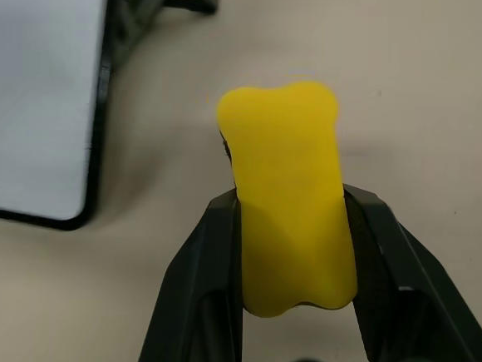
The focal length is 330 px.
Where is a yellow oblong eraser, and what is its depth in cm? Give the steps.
Pixel: (279, 131)
Edge pixels: (275, 89), (298, 304)
Size in the image = sqrt((298 - 275)^2 + (304 - 89)^2) = 216 px
Actual size: about 5.9 cm
Depth = focal length * actual size / size in the image = 330 * 5.9 / 216 = 9.0 cm
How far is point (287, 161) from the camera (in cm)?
9.0
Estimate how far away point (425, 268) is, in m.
0.064
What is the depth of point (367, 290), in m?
0.073
